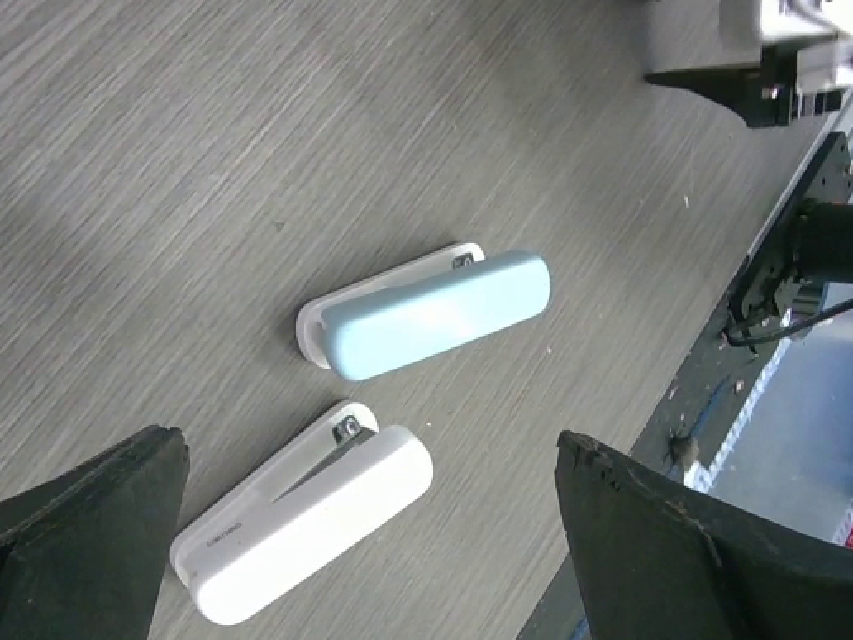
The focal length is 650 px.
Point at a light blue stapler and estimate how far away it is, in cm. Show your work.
Position in the image: (420, 310)
Edges: (304, 354), (544, 261)
Apparent size = sqrt((544 - 304)^2 + (354 - 261)^2) = 257 px
Physical size: about 11.0 cm
Depth = focal length * physical size / apparent size = 650 * 11.0 / 257 = 27.8 cm
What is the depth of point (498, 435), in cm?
36.7
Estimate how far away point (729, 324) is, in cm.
50.3
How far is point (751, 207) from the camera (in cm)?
49.0
